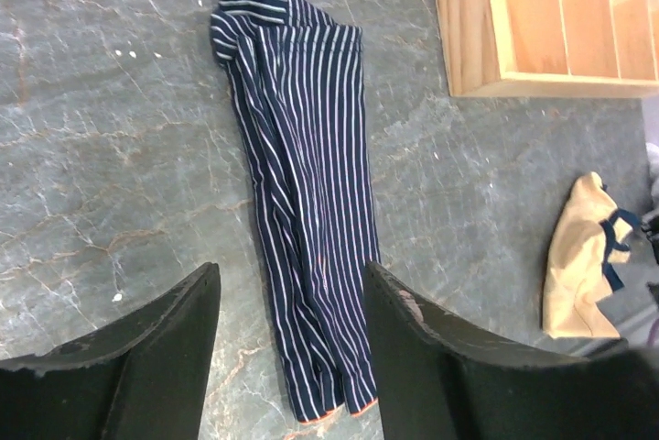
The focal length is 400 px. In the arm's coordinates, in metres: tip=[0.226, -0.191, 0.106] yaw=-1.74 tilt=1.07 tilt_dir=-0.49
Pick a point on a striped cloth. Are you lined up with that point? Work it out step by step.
Striped cloth: pixel (287, 54)
Where the gripper would land, going straight down: (208, 267)
Gap right in the picture: about 0.037 m
Gap up in the picture: about 0.128 m
Picture right, in the arm's axes = (cos(yaw), sin(yaw)) = (cos(-1.74), sin(-1.74)) = (-0.168, -0.986)
Picture up, in the arm's axes = (-sin(yaw), cos(yaw)) = (0.986, -0.168)
Move = gap right * picture right + gap up * picture up = 0.037 * (-0.168, -0.986) + 0.128 * (0.986, -0.168) = (0.120, -0.058) m
Target = tip + move = (0.226, -0.191) + (0.120, -0.058) = (0.346, -0.249) m
Distance to move = sqrt(0.120^2 + (-0.058)^2) = 0.133 m
Lined up (within 0.02 m)? 0.133 >= 0.02, so no
